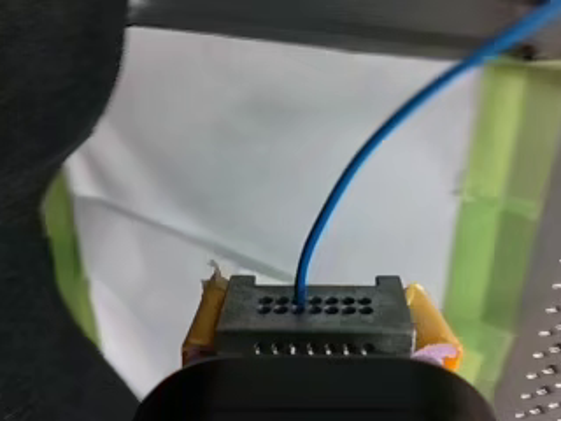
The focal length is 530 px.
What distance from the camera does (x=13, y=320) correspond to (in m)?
0.555

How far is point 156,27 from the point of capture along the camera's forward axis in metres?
0.422

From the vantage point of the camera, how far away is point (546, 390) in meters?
0.382

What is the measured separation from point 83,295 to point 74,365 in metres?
0.078

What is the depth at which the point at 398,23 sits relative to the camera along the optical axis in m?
0.336

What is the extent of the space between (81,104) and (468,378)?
38.4 centimetres

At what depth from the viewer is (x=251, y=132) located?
418 mm

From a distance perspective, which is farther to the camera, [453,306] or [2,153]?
[2,153]

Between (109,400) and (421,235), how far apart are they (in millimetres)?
428

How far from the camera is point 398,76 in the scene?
34.4cm

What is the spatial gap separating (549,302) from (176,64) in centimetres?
33.0

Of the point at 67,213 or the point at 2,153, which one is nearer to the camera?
the point at 2,153

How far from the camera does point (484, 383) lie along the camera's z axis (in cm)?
40.0

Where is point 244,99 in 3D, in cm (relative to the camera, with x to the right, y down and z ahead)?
(-2.7, -8.6, 41.1)

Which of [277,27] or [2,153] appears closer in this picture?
[277,27]

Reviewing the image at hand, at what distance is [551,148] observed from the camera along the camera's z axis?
1.038 feet

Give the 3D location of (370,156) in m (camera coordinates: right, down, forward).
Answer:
(0.064, -0.038, 0.373)
